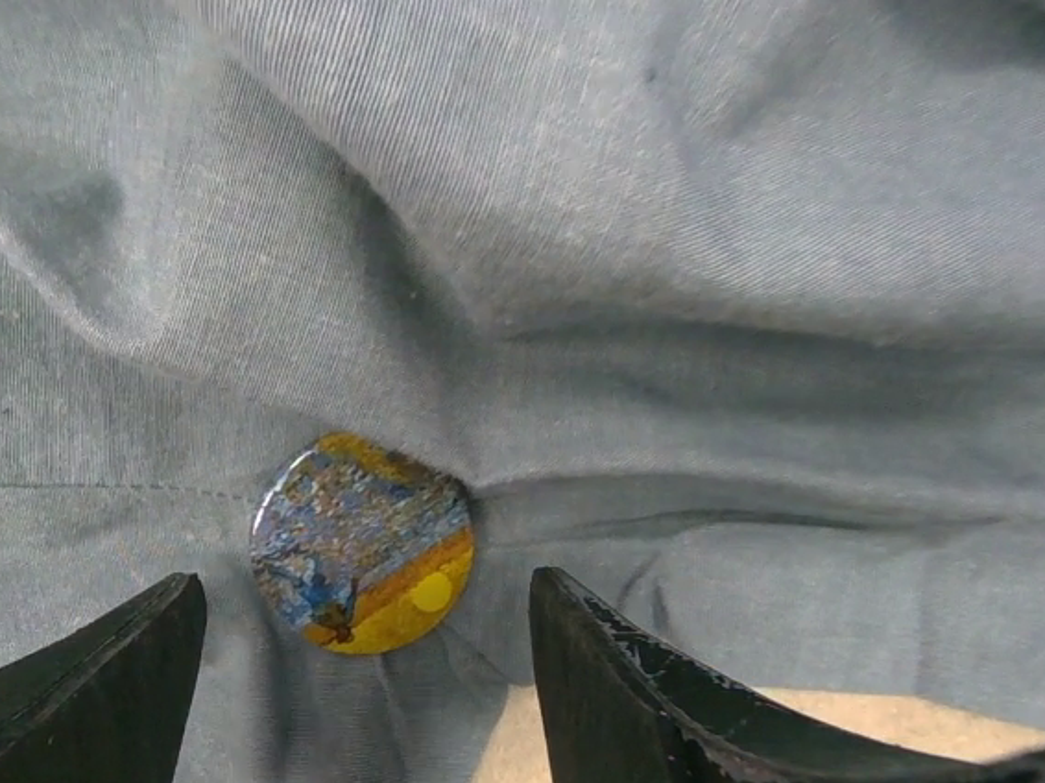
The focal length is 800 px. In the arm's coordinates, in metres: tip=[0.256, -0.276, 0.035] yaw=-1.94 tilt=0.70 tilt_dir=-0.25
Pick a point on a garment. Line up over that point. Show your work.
Garment: at (715, 263)
Going straight down, the gripper lands at: (373, 573)
Error right in the picture ≈ 0.046 m
Error up in the picture ≈ 0.054 m
Picture right, in the arm's axes = (cos(yaw), sin(yaw)) = (cos(-1.94), sin(-1.94)) = (-0.361, -0.933)
Picture up, in the arm's axes = (-sin(yaw), cos(yaw)) = (0.933, -0.361)
Move = error right × picture right + error up × picture up = 0.046 × (-0.361, -0.933) + 0.054 × (0.933, -0.361) = (0.034, -0.062) m
New position = tip + move = (0.256, -0.276) + (0.034, -0.062) = (0.290, -0.338) m
Length of the move = √(0.034² + (-0.062)²) = 0.071 m
Lined up before the move (within 0.02 m)? 0.071 ≥ 0.02, so no
